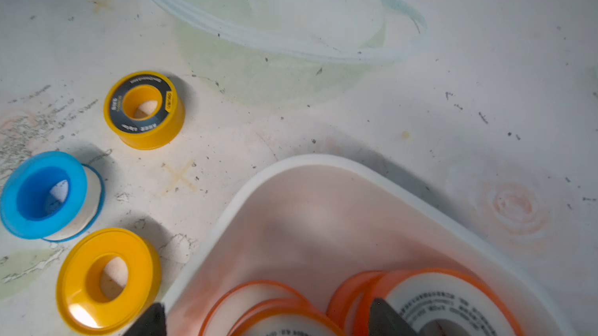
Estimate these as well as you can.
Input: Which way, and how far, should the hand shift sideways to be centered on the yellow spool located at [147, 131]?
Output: 8.2 cm left
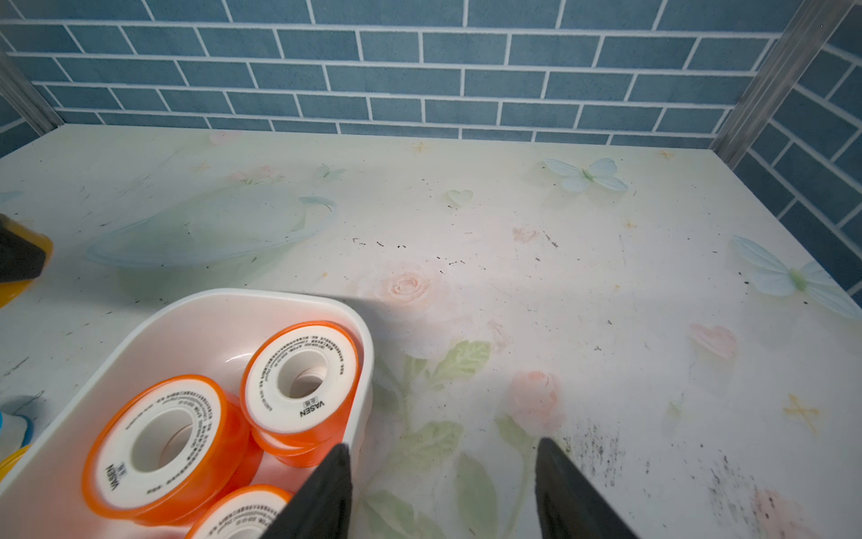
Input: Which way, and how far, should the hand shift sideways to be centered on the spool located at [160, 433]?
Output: 16.7 cm left
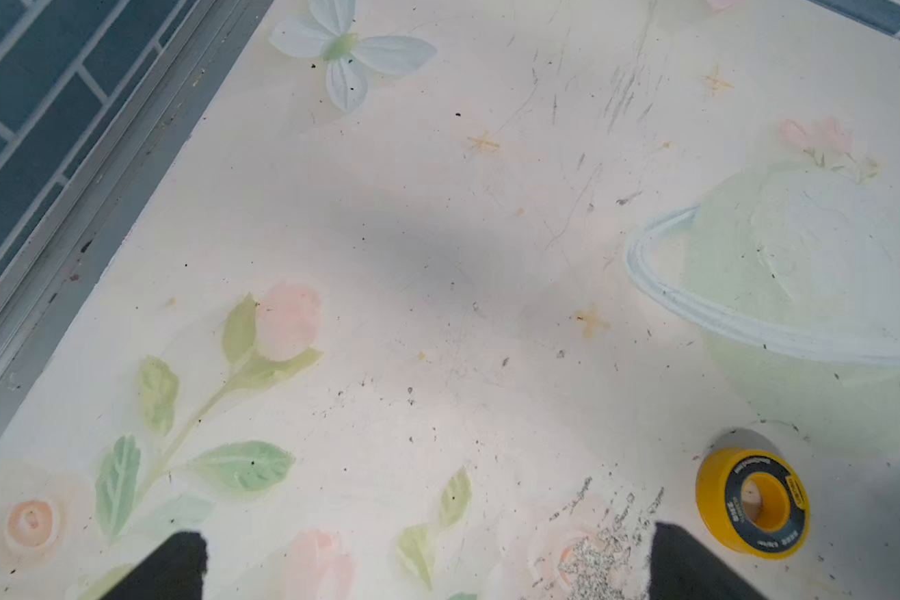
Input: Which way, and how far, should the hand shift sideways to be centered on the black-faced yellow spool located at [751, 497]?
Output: 19.4 cm right
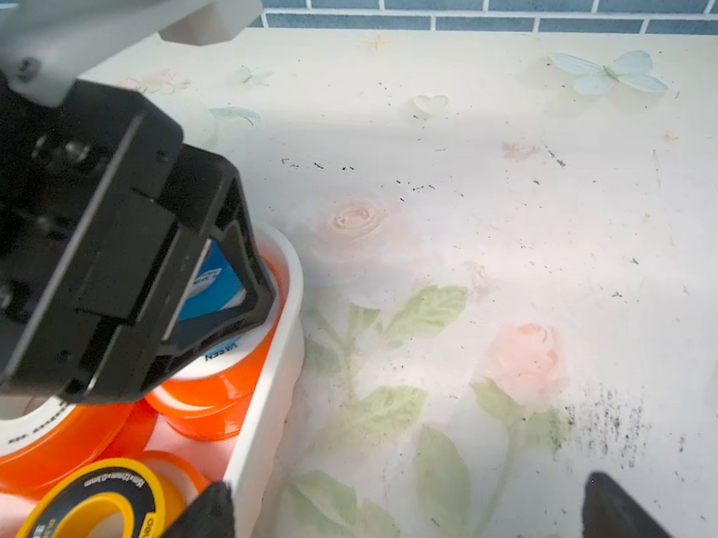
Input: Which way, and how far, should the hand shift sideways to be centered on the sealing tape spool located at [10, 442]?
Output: 15.4 cm left
